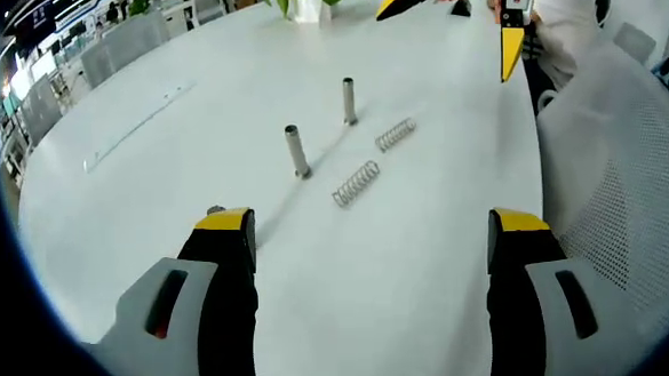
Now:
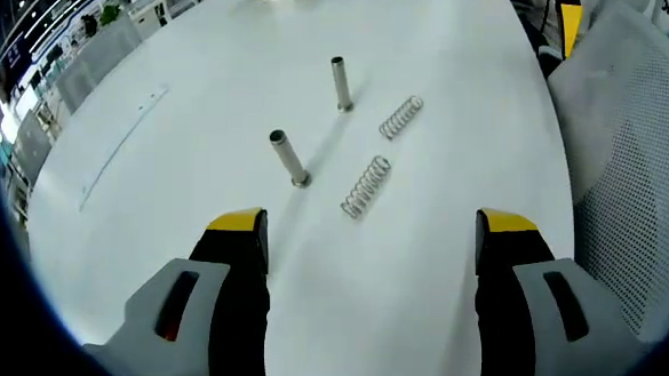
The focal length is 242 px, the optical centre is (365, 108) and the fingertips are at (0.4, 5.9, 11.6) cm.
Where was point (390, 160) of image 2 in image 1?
[380, 166]
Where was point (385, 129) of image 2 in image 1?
[381, 142]
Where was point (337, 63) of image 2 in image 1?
[348, 83]
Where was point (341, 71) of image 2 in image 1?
[350, 90]
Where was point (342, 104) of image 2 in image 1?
[348, 119]
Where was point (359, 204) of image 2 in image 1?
[348, 196]
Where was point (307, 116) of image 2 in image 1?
[316, 121]
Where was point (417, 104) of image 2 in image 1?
[411, 125]
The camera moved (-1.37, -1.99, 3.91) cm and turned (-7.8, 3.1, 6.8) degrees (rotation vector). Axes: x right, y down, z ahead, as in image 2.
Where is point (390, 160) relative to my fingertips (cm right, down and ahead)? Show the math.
Match in image 1: (380, 166)
Lens distortion: small
Corrected for the turn = (380, 166) rotated by (7.8, -3.1, -6.8) degrees = (371, 131)
Shift in y = 131 − 160 = -29 px
Pixels from centre = 131 − 108 = 23 px
Depth = (focal length × move down − pixels from centre × move ahead) ÷ shift = (242 × (-1.99) − 23 × 3.91) ÷ (-29) = (-481.58 − 89.93) ÷ (-29) = -571.51 ÷ (-29) = 19.7 cm
Right of the camera = (x − centre x) × depth ÷ focal length = (390 − 365) × 19.7 ÷ 242 = 2.0 cm
Down from the camera = (y − centre y) × depth ÷ focal length = (160 − 108) × 19.7 ÷ 242 = 4.2 cm
From the fingertips = (right, down, depth) − fingertips = (2.0, 4.2, 19.7) − (0.4, 5.9, 11.6) = (1.6, -1.7, 8.1) cm
Would closing now pinch that exact spot? no
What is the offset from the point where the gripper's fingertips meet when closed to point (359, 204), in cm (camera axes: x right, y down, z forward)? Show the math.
Match in image 1: (348, 196)
Lens distortion: small
Corrected for the turn = (348, 196) rotated by (7.8, -3.1, -6.8) degrees = (344, 163)
Shift in y = 163 − 204 = -41 px
Pixels from centre = 163 − 108 = 55 px
Depth = (focal length × move down − pixels from centre × move ahead) ÷ shift = (242 × (-1.99) − 55 × 3.91) ÷ (-41) = (-481.58 − 215.05) ÷ (-41) = -696.63 ÷ (-41) = 17.0 cm
Right of the camera ≈ -0.5 cm
Down from the camera ≈ 7.2 cm
From the fingertips = (right, down, depth) − fingertips = (-0.5, 7.2, 17.0) − (0.4, 5.9, 11.6) = (-0.9, 1.3, 5.4) cm
Would closing now pinch that exact spot? no
